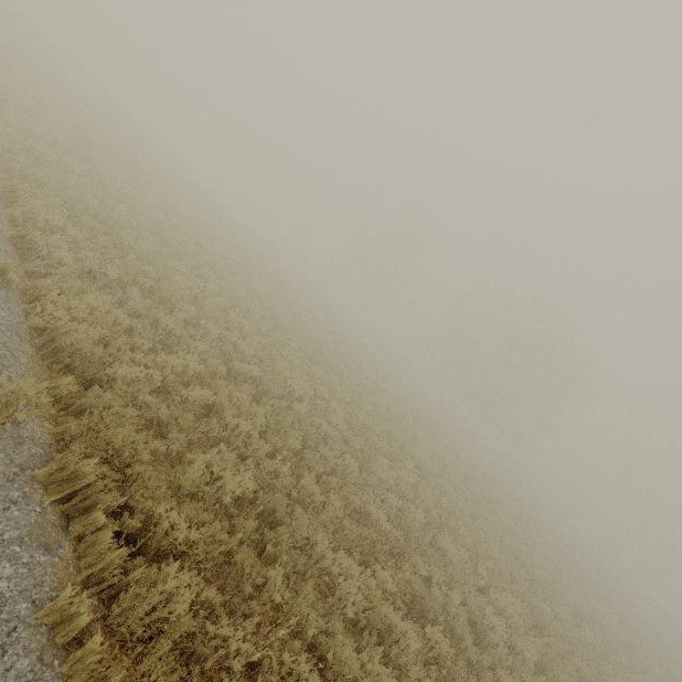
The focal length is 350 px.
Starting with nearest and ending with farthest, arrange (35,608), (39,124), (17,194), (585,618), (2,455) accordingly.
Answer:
1. (35,608)
2. (2,455)
3. (17,194)
4. (39,124)
5. (585,618)

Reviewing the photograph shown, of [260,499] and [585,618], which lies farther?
[585,618]

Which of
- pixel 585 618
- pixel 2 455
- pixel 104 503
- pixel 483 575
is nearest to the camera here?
pixel 2 455

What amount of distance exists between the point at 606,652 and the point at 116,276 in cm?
2070

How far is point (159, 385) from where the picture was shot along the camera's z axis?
685cm

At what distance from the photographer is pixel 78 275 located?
23.1ft

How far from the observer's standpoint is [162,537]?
13.8ft

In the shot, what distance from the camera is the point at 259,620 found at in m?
4.63

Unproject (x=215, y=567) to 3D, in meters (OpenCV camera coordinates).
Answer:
(-1.60, 2.91, 4.51)

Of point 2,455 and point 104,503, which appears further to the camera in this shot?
point 104,503

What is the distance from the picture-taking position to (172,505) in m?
4.37

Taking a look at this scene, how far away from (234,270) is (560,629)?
18.0 metres

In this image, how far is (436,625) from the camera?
6.80 meters

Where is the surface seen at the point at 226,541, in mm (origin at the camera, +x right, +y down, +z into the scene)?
(-1606, 2819, 4951)

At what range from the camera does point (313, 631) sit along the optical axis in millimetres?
4788

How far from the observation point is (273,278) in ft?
75.6

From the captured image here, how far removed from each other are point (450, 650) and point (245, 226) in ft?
103

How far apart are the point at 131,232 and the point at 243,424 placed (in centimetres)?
815

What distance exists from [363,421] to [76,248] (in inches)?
384

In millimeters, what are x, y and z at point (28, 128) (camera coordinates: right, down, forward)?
(-10074, -6842, 11422)

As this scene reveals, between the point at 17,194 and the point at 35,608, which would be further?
the point at 17,194

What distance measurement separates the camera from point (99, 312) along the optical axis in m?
6.44

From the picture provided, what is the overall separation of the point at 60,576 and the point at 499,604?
10186 mm
